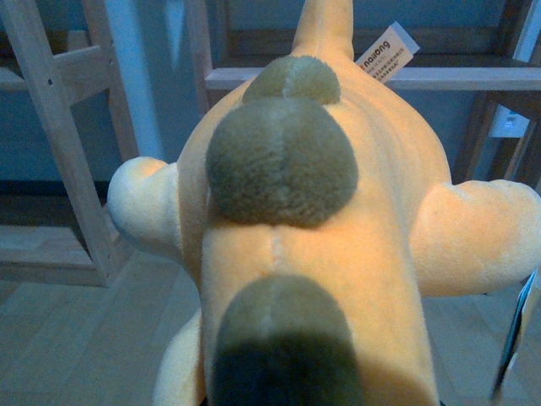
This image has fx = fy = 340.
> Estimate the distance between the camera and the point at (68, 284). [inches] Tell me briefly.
Depth: 32.9 inches.
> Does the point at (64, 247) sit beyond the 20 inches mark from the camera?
Yes.
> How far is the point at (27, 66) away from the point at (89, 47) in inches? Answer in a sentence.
I'd say 7.9 inches.
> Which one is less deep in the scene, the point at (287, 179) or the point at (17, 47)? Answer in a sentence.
The nearer one is the point at (287, 179).
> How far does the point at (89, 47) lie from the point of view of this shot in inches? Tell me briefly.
28.5 inches.
